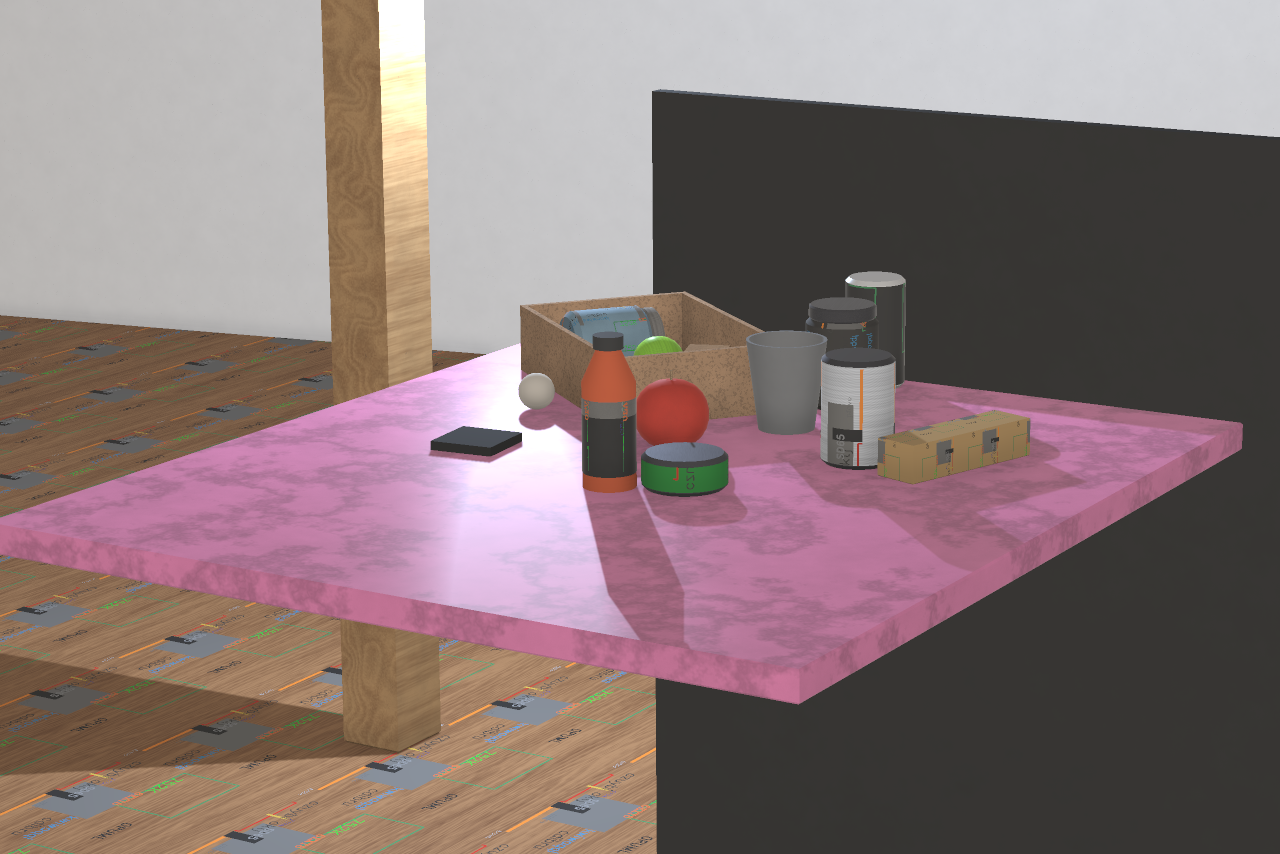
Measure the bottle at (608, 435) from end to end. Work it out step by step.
Real span ~ 15.6 cm
Edges: (607, 332), (609, 492)
Apparent span = sqrt((609 - 607)**2 + (492 - 332)**2) = 160 px
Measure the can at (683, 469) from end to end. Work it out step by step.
Real span ~ 8.3 cm
Edges: (641, 469), (727, 469)
Apparent span = 727 - 641 = 86 px
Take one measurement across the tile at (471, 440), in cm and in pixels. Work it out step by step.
Real span ~ 7.8 cm
Edges: (438, 437), (513, 445)
Apparent span = sqrt((513 - 438)**2 + (445 - 437)**2) = 75 px
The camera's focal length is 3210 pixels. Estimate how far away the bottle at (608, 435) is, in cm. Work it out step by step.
Depth = focal length * real span / apparent span = 3210 * 15.6 / 160 = 313.0 cm
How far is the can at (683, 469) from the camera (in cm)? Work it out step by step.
Depth = focal length * real span / apparent span = 3210 * 8.3 / 86 = 309.8 cm
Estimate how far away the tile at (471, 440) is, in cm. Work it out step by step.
Depth = focal length * real span / apparent span = 3210 * 7.8 / 75 = 333.8 cm
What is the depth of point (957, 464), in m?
3.174
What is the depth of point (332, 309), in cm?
461.1
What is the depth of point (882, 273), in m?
3.541
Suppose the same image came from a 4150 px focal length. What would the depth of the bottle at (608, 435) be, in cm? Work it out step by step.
Depth = focal length * real span / apparent span = 4150 * 15.6 / 160 = 404.6 cm
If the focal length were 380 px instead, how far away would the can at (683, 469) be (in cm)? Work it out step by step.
Depth = focal length * real span / apparent span = 380 * 8.3 / 86 = 36.7 cm
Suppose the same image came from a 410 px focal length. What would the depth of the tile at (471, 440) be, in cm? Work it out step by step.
Depth = focal length * real span / apparent span = 410 * 7.8 / 75 = 42.6 cm
